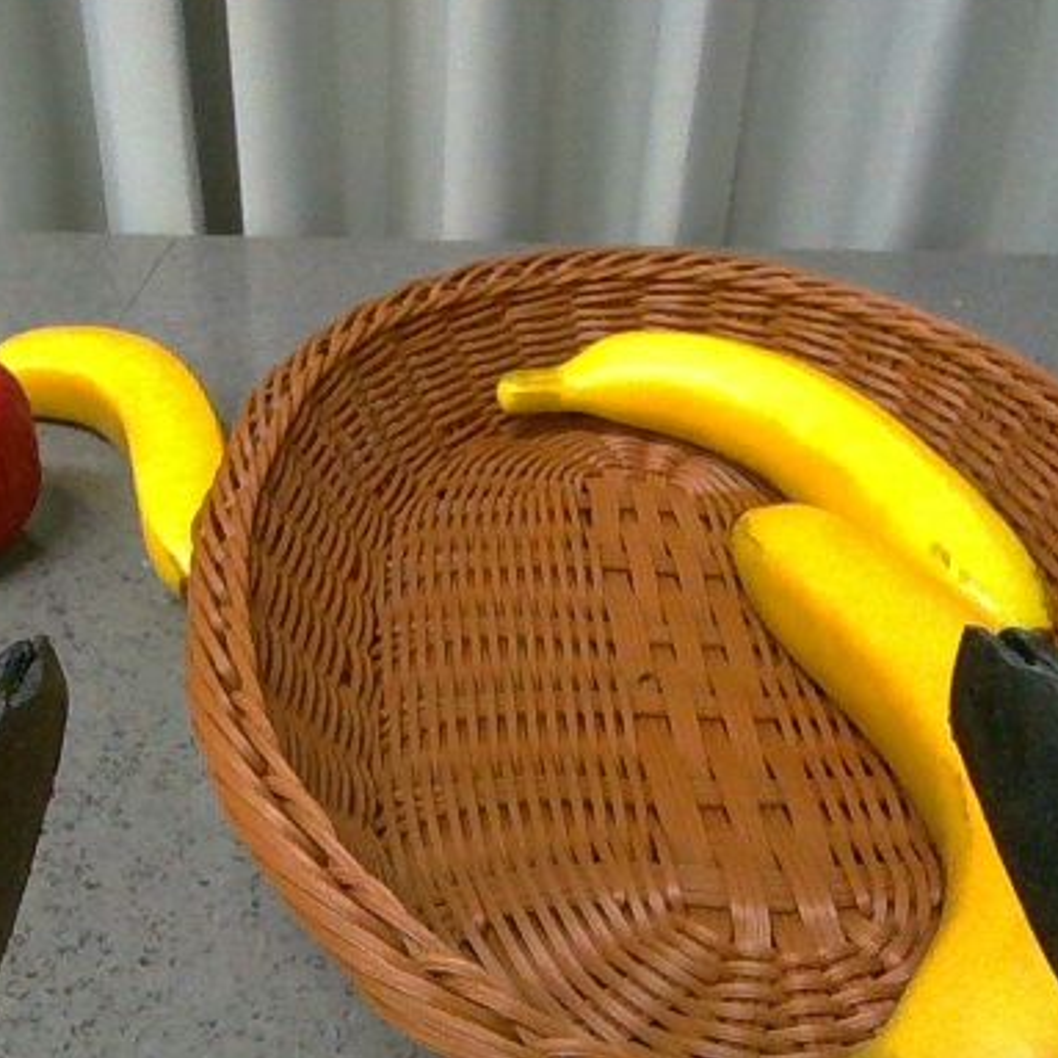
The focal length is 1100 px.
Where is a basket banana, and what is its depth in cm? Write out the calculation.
Pixel: (749, 401)
Edges: (578, 353), (1020, 542)
Apparent span = √((1020 − 578)² + (542 − 353)²) = 481 px
Real span ≈ 15.7 cm
Distance from the camera = focal length × real span ÷ apparent span = 1100 × 15.7 ÷ 481 = 35.9 cm
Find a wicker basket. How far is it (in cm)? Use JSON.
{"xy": [515, 747], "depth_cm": 28.3}
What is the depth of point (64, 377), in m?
0.423
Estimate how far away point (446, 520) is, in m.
0.367
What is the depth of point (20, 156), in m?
0.647
